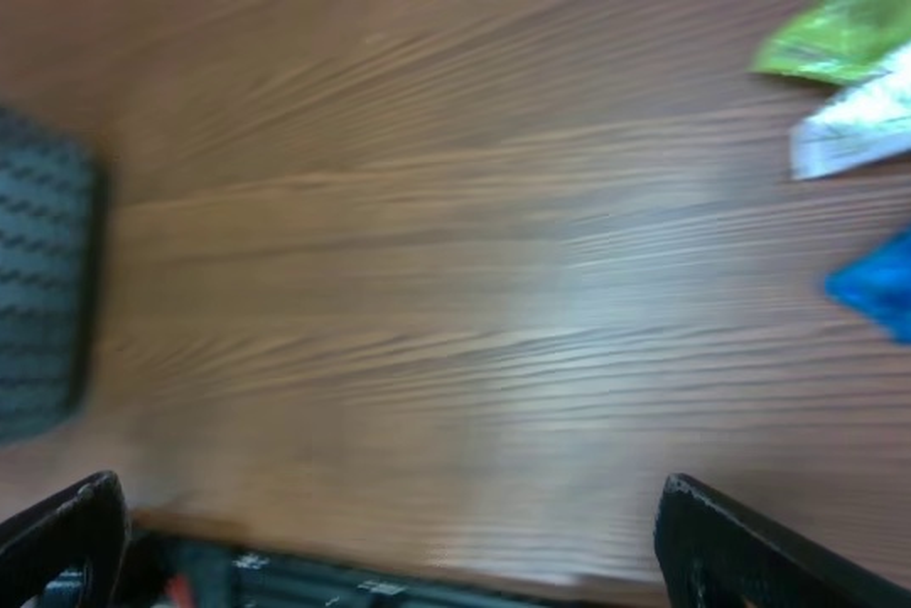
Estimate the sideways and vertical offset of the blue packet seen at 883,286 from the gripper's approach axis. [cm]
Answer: right by 31 centimetres, then down by 6 centimetres
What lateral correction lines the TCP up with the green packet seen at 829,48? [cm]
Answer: right by 29 centimetres
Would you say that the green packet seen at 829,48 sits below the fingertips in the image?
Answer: no
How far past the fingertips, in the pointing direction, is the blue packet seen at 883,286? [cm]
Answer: about 25 centimetres
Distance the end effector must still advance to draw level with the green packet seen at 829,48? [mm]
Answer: about 329 millimetres
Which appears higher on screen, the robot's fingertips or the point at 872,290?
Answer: the point at 872,290
